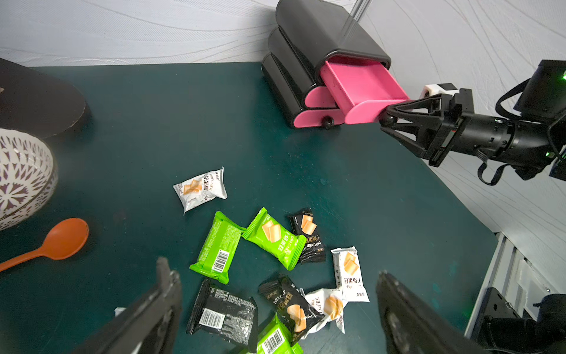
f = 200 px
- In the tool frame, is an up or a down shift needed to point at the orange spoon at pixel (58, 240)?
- down
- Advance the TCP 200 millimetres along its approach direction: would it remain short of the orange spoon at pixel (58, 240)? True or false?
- false
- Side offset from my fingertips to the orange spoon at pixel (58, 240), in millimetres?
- 245 millimetres left
